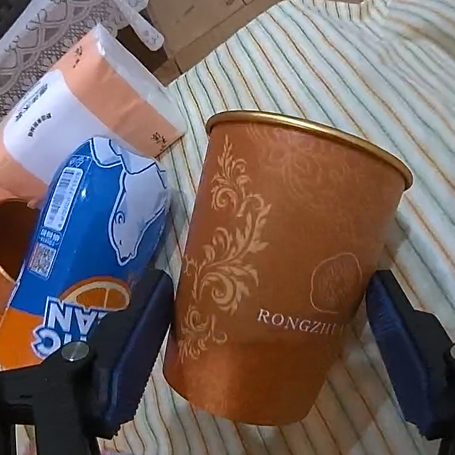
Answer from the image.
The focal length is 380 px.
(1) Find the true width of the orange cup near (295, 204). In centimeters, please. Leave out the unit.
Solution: 5.3
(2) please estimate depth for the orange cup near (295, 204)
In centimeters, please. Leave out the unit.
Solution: 9.3
